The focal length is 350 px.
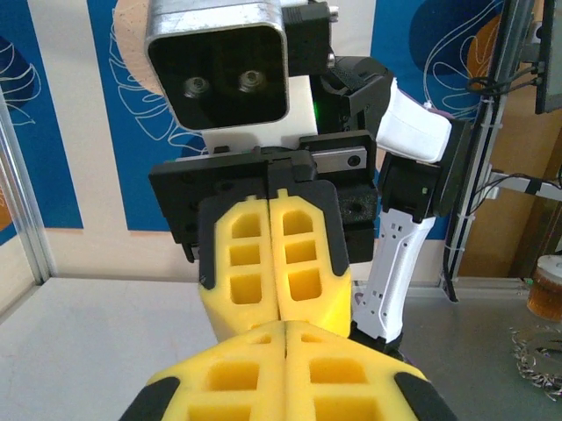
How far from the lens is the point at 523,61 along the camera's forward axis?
64.4 centimetres

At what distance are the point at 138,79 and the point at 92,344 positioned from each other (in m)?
0.54

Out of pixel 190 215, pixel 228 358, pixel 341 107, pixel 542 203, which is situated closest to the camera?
pixel 228 358

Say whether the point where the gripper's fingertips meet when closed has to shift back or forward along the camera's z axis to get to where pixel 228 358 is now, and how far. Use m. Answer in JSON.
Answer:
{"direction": "back", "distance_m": 0.021}

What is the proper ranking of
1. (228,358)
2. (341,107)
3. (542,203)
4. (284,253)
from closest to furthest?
(228,358), (284,253), (341,107), (542,203)

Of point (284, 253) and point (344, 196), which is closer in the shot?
point (284, 253)

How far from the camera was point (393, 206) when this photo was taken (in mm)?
465

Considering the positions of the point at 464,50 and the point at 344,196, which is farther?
the point at 464,50

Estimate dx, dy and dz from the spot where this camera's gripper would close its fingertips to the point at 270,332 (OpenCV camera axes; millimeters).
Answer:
(-4, -5, -11)

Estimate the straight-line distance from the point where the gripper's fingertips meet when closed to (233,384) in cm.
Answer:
2.3

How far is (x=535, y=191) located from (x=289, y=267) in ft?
2.52

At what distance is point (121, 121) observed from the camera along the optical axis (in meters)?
0.74

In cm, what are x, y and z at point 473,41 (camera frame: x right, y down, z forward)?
(36.7, -32.2, 65.3)

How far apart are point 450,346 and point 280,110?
2.396 ft

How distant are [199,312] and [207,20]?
2.450 ft

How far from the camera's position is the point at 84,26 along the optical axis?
0.66 metres

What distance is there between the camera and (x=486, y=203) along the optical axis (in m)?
1.01

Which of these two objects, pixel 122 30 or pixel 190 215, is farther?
pixel 122 30

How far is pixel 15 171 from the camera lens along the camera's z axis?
0.77 m

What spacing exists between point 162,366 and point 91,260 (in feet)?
1.31

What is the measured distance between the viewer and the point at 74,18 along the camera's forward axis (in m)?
0.65

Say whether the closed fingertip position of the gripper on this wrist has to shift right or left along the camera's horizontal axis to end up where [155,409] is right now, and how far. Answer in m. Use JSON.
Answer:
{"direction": "left", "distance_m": 0.023}

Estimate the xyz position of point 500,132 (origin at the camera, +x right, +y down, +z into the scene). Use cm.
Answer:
(58.5, -20.6, 91.2)

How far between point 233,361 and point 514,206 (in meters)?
1.16

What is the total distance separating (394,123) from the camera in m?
0.33

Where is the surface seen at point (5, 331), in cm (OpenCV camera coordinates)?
(-56.8, 25.2, 70.5)

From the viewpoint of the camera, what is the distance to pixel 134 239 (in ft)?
2.81
